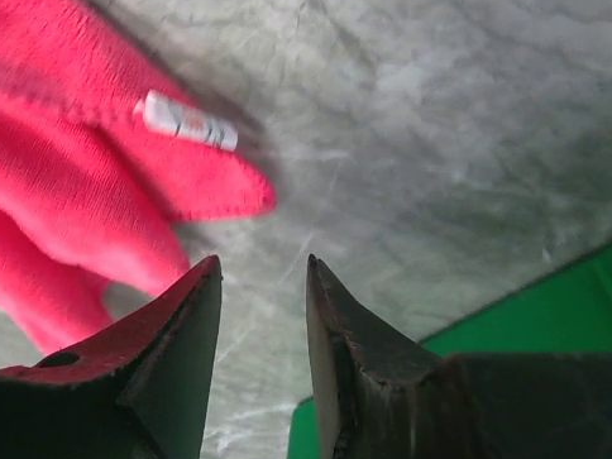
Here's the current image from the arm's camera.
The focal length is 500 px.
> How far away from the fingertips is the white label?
2.1 inches
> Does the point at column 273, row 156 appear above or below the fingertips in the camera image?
above
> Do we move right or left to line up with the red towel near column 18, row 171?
left
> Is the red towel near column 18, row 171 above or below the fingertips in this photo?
above
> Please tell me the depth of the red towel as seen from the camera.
5.5 inches
